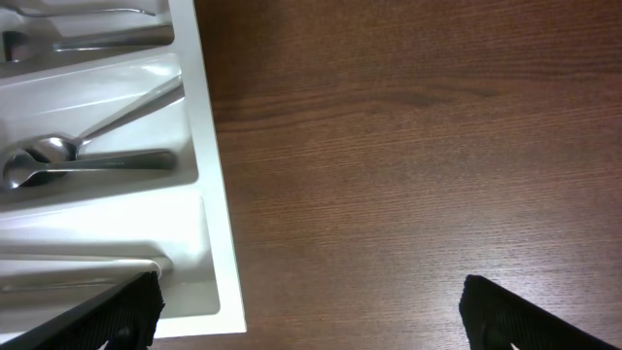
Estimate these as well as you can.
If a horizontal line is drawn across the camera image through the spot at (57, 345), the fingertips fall above it.
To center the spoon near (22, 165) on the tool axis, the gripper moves 0.27m left and 0.05m down.
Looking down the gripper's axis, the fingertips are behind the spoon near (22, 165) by 0.20m.
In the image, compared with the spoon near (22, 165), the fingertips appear lower.
